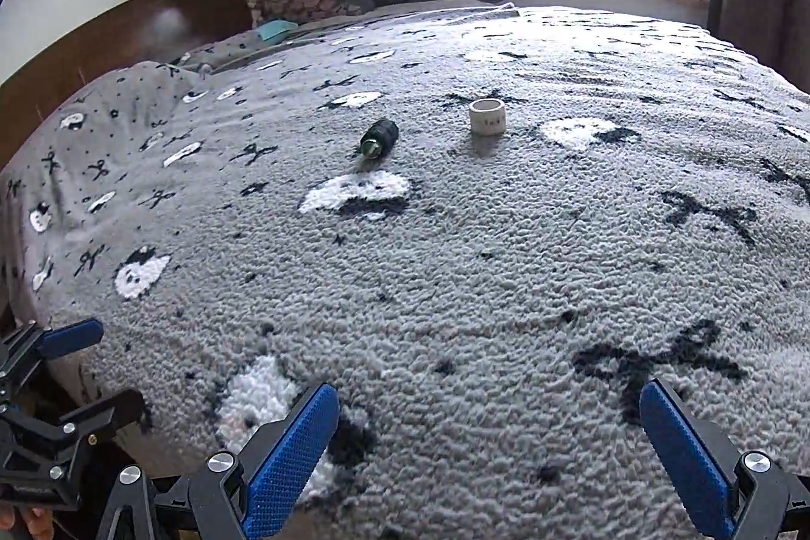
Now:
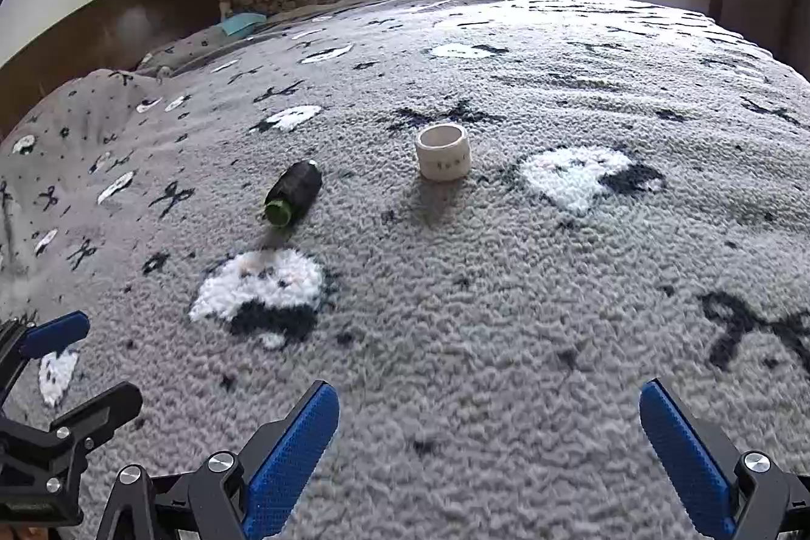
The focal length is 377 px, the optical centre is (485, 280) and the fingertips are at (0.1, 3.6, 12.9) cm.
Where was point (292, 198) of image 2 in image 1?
[383, 139]
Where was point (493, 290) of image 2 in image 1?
[526, 186]
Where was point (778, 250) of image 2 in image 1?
[724, 177]
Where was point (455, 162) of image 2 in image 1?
[497, 121]
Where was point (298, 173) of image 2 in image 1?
[384, 124]
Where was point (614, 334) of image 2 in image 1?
[602, 205]
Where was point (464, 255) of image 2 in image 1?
[506, 171]
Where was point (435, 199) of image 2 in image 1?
[483, 144]
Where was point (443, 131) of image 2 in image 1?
[486, 103]
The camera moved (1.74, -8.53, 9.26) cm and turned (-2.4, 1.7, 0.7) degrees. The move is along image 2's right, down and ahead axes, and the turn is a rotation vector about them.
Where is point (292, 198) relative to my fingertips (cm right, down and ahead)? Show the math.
In image 1: (383, 139)
Lens distortion: too large to triangulate
Depth ≈ 20.3 cm
Right of the camera ≈ -11.7 cm
Down from the camera ≈ -5.0 cm
Offset = (right, down, depth) - fingertips = (-11.7, -5.0, 20.3) - (0.1, 3.6, 12.9) = (-11.8, -8.6, 7.4) cm
Between the fingers? no
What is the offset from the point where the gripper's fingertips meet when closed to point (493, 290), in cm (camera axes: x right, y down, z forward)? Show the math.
In image 1: (526, 186)
Lens distortion: small
With the camera's turn undone = (526, 186) rotated by (2.4, -1.7, -0.7) degrees = (514, 169)
Shift in y = 169 - 290 = -121 px
Pixels from centre = 169 - 280 = -111 px
Depth = (focal length * move down - pixels from centre * move ahead) / shift = (377 * (-8.53) - (-111) * 9.26) / (-121) = (-3215.81 - (-1027.86)) / (-121) = -2187.95 / (-121) = 18.1 cm
Right of the camera = (x - centre x) * depth / focal length = (493 - 485) * 18.1 / 377 = 0.4 cm
Down from the camera = (y - centre y) * depth / focal length = (290 - 280) * 18.1 / 377 = 0.5 cm
Offset = (right, down, depth) - fingertips = (0.4, 0.5, 18.1) - (0.1, 3.6, 12.9) = (0.3, -3.1, 5.2) cm
Between the fingers? no
